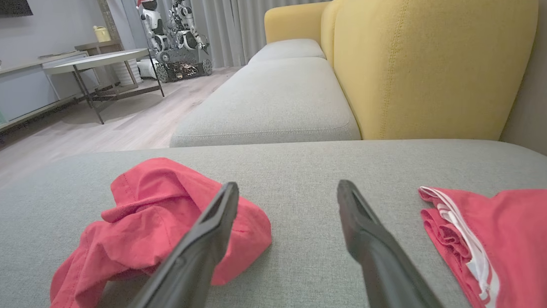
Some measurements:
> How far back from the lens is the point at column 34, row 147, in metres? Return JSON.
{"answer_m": 1.8}
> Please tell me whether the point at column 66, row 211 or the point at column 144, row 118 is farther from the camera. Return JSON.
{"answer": "point at column 144, row 118"}
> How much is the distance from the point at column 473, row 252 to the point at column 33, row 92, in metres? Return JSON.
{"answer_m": 2.9}
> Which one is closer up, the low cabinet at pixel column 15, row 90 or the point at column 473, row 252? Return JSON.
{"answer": "point at column 473, row 252"}
